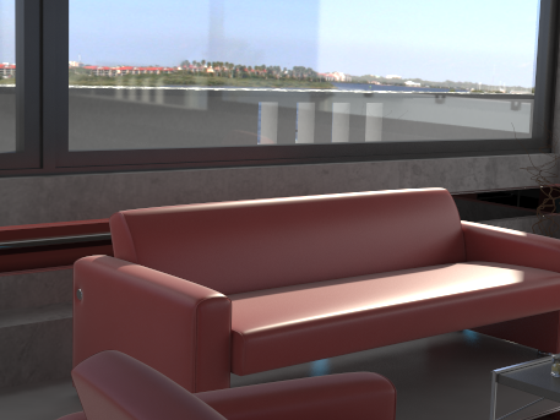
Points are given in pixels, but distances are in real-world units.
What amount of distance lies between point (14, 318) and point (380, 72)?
3.00 m

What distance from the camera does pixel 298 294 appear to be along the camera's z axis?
5234 mm

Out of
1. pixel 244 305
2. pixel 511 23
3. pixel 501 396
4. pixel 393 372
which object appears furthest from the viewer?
pixel 511 23

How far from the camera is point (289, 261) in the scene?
5634mm

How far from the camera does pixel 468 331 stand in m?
6.63

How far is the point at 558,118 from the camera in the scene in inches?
328

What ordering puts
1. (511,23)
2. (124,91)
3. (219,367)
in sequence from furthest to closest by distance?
(511,23), (124,91), (219,367)

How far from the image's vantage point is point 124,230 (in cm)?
517

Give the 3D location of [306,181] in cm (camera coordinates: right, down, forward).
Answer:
(17, -18, 679)

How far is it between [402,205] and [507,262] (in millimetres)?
702

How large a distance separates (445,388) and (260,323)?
1.32 metres

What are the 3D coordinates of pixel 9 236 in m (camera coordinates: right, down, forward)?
(-1.34, 0.14, 5.65)

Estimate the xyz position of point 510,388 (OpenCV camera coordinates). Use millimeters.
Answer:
(1180, 920, 5484)

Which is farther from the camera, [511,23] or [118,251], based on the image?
[511,23]

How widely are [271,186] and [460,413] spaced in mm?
2092

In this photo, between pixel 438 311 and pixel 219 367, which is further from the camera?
pixel 438 311

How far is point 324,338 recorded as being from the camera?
187 inches

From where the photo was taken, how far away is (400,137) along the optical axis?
7.45m

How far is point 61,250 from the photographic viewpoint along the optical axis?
583cm

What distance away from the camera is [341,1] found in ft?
22.8

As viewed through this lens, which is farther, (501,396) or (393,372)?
(393,372)

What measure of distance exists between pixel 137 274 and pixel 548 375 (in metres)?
1.81

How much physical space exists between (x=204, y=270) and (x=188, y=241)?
0.16 meters
